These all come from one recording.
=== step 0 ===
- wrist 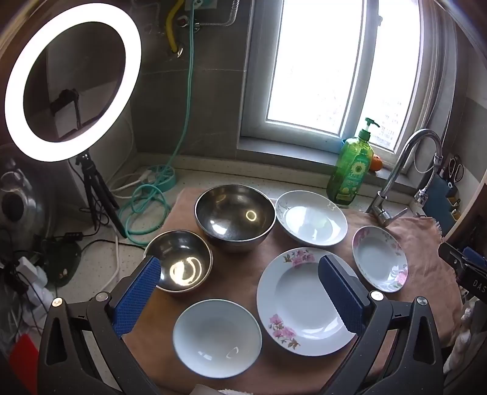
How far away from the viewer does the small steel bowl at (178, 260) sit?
About 11.6 inches
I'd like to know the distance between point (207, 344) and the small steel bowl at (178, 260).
About 5.8 inches
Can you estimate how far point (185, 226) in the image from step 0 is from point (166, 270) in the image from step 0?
About 4.6 inches
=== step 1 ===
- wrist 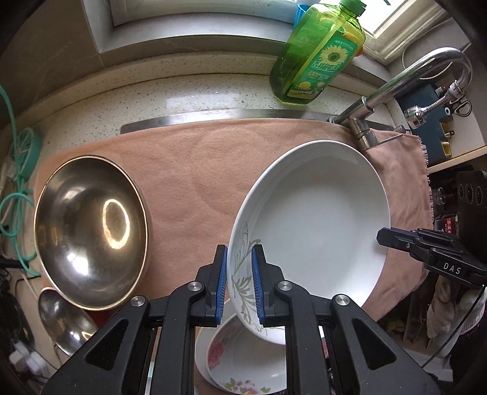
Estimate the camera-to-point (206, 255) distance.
About 8.1 inches
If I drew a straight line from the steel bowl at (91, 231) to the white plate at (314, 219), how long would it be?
About 8.6 inches
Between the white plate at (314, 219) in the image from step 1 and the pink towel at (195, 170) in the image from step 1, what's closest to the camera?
The white plate
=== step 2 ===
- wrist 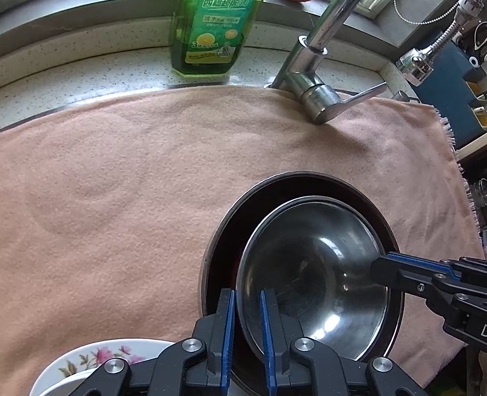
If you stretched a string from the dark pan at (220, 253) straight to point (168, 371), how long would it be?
About 2.7 inches
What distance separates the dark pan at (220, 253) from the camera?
About 4.8 inches
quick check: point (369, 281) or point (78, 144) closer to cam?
Point (369, 281)
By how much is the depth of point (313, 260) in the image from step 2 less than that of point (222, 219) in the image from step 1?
2.1 inches
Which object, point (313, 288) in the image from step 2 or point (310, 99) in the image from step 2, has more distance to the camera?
Point (310, 99) in the image from step 2
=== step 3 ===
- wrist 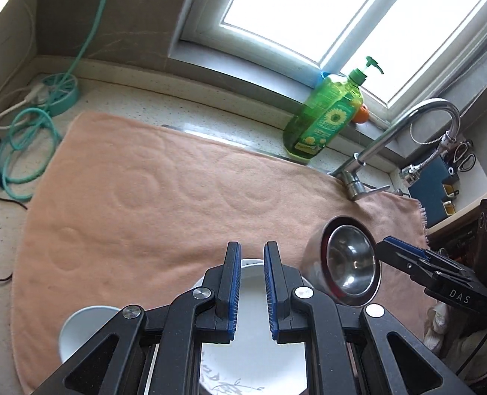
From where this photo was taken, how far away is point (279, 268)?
About 3.7 inches
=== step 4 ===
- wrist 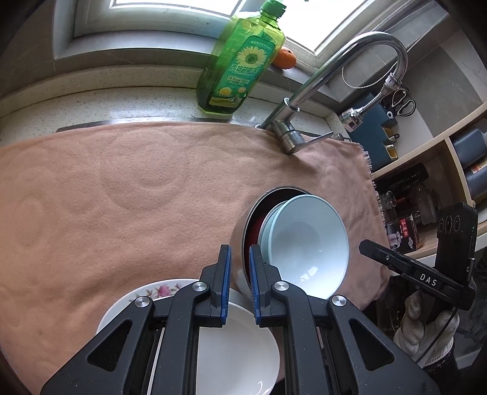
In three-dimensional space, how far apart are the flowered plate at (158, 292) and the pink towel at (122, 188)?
About 4.8 inches
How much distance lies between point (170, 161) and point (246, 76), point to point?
About 7.5 inches
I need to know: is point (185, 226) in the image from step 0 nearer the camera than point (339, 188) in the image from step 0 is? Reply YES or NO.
YES
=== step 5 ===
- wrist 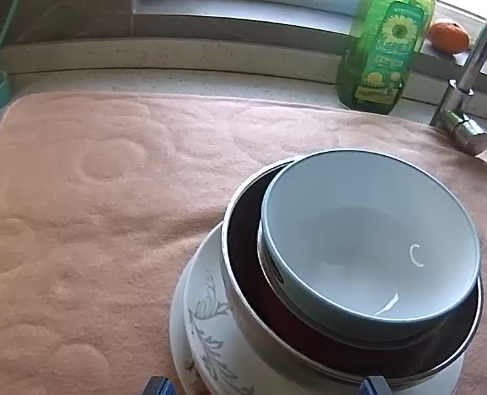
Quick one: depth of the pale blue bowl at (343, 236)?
About 8.5 inches
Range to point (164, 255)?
About 12.0 inches
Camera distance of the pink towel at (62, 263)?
About 11.5 inches
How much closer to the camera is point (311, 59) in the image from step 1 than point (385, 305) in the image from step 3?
7.1 inches
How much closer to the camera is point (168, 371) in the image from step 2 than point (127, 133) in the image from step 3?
10.7 inches
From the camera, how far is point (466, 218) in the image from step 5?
About 7.6 inches
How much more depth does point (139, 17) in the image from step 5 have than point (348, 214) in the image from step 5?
About 12.9 inches
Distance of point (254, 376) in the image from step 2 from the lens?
About 4.1 inches
